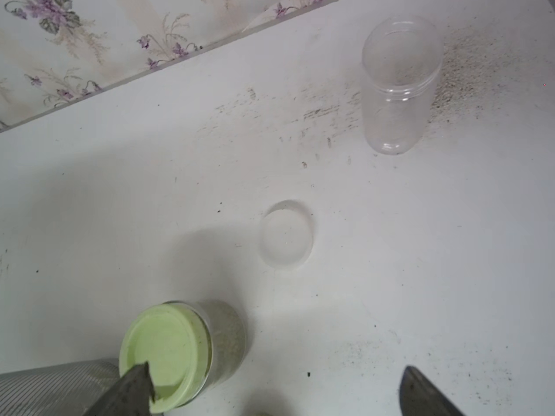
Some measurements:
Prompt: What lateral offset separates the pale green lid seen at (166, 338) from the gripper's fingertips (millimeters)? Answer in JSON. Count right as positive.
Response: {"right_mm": -93}

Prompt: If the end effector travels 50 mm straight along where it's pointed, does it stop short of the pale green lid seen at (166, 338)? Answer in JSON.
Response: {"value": true}

